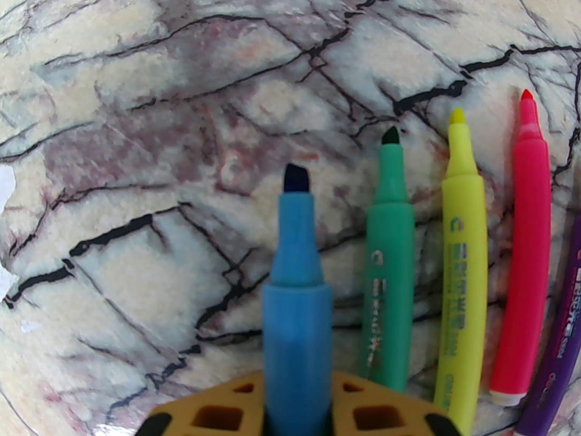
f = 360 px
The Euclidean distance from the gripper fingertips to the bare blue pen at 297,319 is 34 millimetres.
